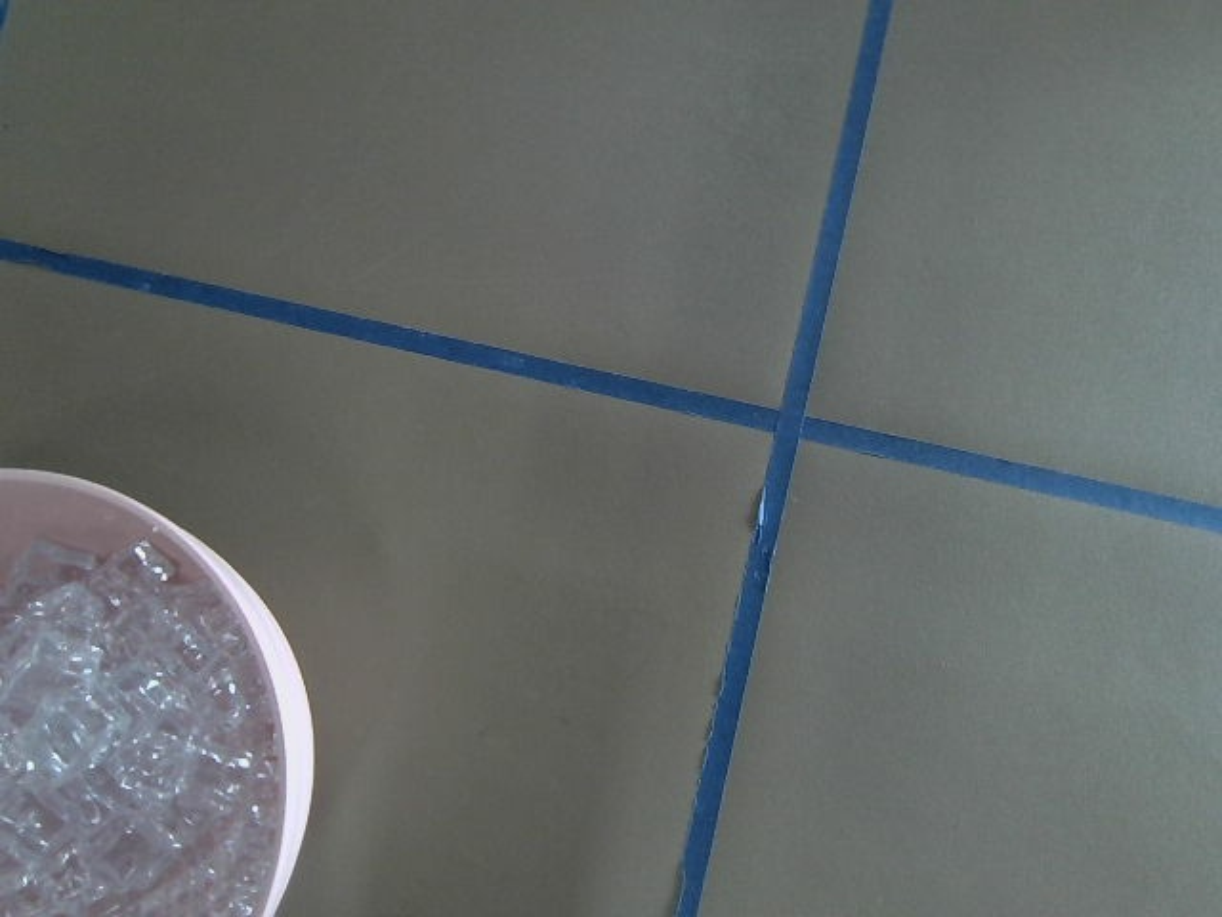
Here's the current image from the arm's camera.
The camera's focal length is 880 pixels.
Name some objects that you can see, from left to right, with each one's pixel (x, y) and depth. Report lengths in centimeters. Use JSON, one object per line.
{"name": "pink bowl", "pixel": [67, 511], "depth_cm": 31.0}
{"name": "clear plastic piece", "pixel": [142, 772], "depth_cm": 31.2}

